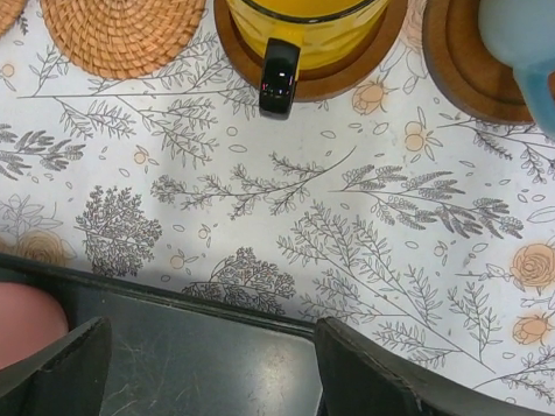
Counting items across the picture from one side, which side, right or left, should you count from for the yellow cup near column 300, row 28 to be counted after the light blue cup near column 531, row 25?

right

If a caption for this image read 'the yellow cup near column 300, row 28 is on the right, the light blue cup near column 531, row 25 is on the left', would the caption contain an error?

yes

